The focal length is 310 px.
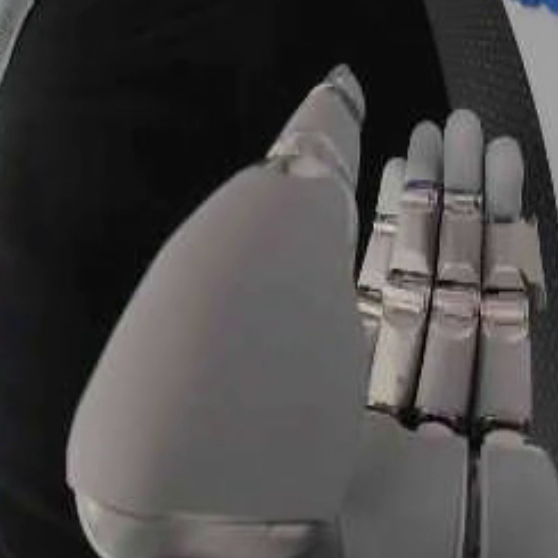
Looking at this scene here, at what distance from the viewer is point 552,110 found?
0.137 meters

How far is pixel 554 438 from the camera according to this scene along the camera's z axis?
16.4 cm

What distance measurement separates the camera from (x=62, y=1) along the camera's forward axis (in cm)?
96.6

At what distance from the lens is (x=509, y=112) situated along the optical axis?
20.3 cm

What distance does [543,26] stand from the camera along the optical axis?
0.410 feet

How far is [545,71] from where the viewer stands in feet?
0.443

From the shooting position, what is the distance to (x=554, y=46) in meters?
0.120
